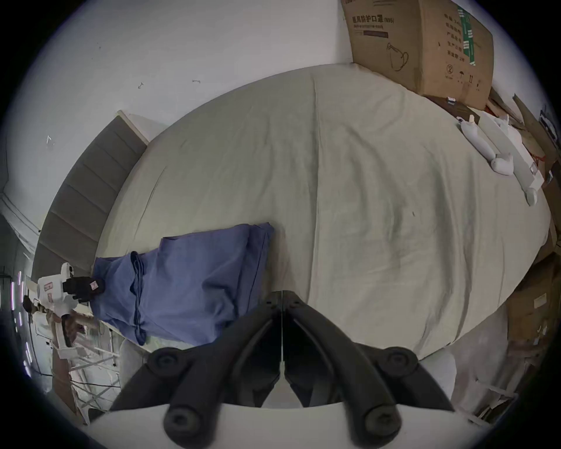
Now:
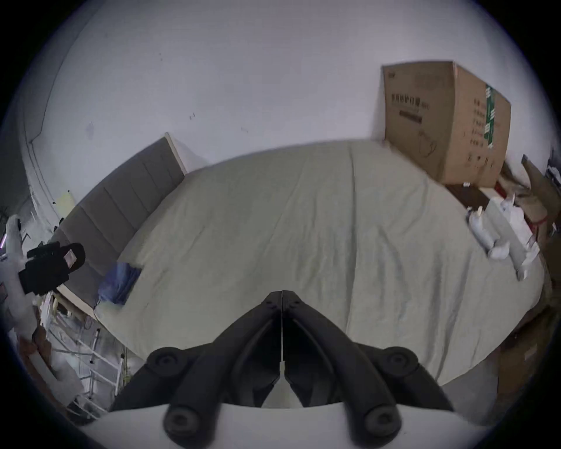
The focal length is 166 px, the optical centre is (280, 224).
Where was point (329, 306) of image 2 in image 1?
[285, 223]
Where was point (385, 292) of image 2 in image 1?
[367, 196]
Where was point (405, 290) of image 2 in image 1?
[397, 192]
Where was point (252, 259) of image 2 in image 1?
[197, 193]
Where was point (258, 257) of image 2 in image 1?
[203, 188]
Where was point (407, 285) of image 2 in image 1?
[398, 185]
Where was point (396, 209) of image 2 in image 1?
[368, 110]
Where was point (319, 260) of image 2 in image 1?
[270, 172]
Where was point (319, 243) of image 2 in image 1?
[271, 155]
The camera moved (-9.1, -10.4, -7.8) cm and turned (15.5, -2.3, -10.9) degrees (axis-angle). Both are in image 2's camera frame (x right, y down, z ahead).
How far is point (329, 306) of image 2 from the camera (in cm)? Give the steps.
Same point in image 1: (285, 223)
Lens distortion: too large to triangulate
Depth by eye ≈ 30.9 cm
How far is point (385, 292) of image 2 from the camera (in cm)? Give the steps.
Same point in image 1: (367, 196)
Lens distortion: too large to triangulate
Depth by eye ≈ 29.4 cm
